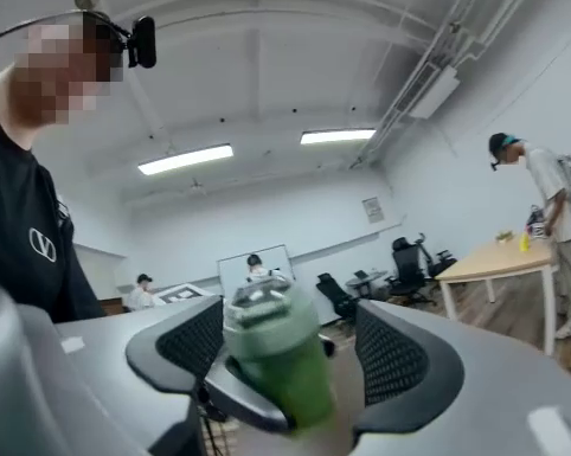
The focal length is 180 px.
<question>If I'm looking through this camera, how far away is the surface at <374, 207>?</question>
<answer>approx. 387.8 centimetres</answer>
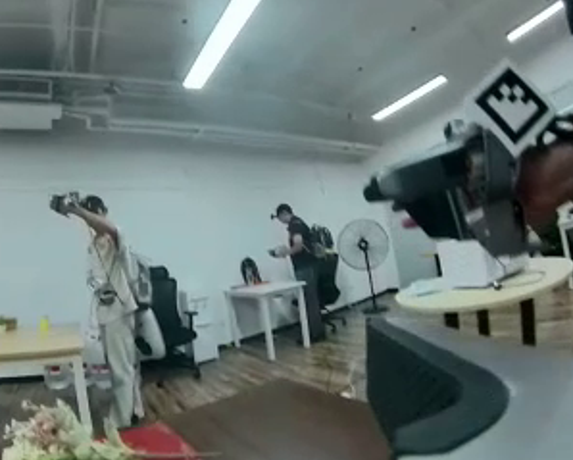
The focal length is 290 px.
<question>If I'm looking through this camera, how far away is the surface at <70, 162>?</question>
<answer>approx. 268.9 centimetres</answer>
